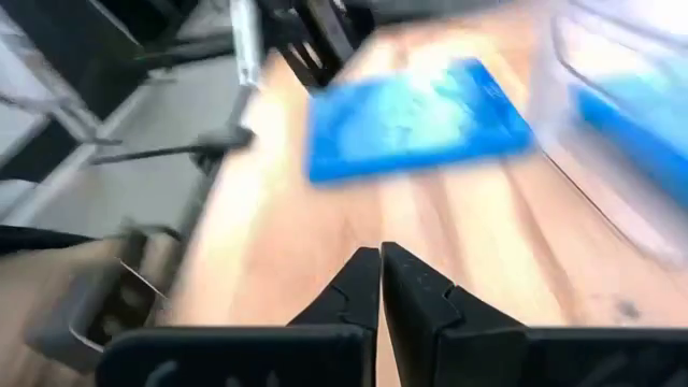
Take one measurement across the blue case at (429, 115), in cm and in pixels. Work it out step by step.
Actual size ≈ 17.3 cm
Edges: (309, 135), (510, 103)
Size in the image = √((510 - 309)² + (135 - 103)²) = 204 px
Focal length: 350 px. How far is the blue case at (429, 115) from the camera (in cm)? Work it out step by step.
Distance = focal length · actual size / size in the image = 350 · 17.3 / 204 = 29.7 cm
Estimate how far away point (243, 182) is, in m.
0.306
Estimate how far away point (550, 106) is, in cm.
29.7
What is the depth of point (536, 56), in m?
0.361
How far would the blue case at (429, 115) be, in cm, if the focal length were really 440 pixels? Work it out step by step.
Distance = focal length · actual size / size in the image = 440 · 17.3 / 204 = 37.3 cm
